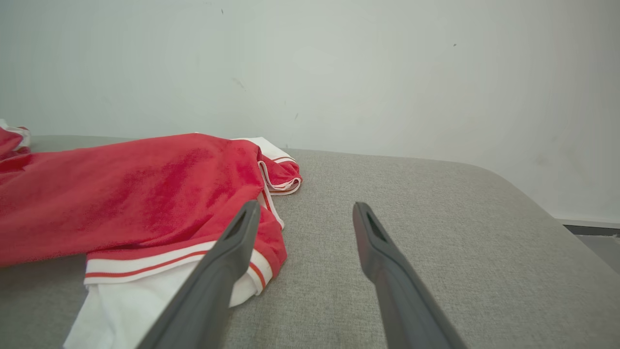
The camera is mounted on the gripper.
Find the real distance, not the image one, between the spot at [518, 297] and the spot at [418, 312]. [centimetres]
22 cm
What's farther from the viewpoint: the spot at [554, 155] or the spot at [569, 60]?
The spot at [554, 155]
Give me the range from the camera to the spot at [418, 312]. [centimetres]
6 cm
Is the spot at [441, 58] further away from the camera than the spot at [518, 297]? True or false?
True
Can you measure the spot at [441, 58] to the spot at [569, 60]? [centimetres]
31 cm
How far off is the spot at [201, 321] from whoever took this picture? [centimetres]
6 cm
Checking: how far is the spot at [562, 280] from my camera right now? [centimetres]
22 cm
Find the real distance, not the image one, between the spot at [201, 321] and the spot at [562, 280]. [centimetres]
33 cm
